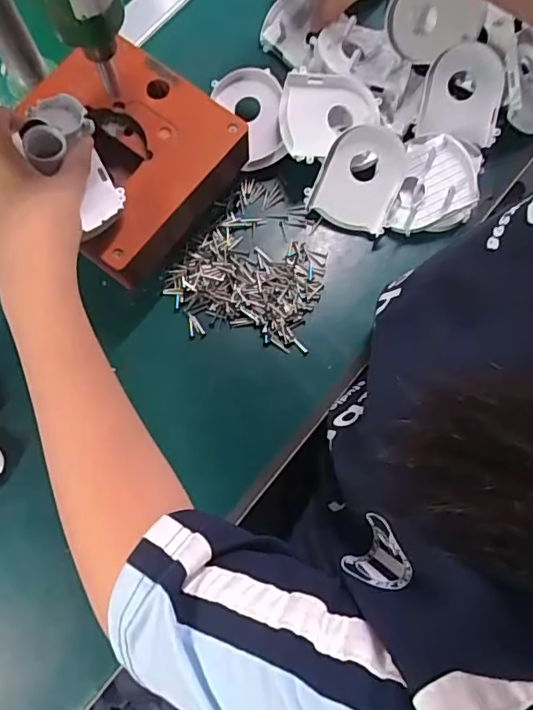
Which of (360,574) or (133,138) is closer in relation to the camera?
(360,574)

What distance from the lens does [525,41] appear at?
1.485ft

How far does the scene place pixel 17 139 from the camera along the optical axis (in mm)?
377

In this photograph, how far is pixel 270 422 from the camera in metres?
0.439

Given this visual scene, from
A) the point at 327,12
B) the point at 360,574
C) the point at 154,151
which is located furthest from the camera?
the point at 327,12

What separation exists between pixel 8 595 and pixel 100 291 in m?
0.242

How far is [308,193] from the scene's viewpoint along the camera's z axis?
449 millimetres

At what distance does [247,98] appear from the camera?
476mm

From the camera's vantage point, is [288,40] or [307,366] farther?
[288,40]

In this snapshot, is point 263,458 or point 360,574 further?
point 263,458

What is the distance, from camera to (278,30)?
49.4 cm

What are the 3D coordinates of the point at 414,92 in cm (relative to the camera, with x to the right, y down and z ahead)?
(12.9, -23.0, 48.6)

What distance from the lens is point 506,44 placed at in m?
0.466

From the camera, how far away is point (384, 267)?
45.9cm

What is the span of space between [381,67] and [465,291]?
0.844 ft

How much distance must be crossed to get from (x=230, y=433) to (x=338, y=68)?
31.8 centimetres

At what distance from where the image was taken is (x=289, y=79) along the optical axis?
437 mm

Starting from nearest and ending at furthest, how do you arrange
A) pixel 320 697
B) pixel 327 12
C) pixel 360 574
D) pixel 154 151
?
pixel 320 697
pixel 360 574
pixel 154 151
pixel 327 12

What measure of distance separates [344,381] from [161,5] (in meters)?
0.417

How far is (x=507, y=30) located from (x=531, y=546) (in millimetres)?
439

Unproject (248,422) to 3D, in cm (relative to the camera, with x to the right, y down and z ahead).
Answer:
(-1.5, 5.3, 43.8)

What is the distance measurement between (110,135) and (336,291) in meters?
0.215

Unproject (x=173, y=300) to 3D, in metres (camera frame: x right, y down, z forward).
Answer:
(-0.077, -0.045, 0.459)
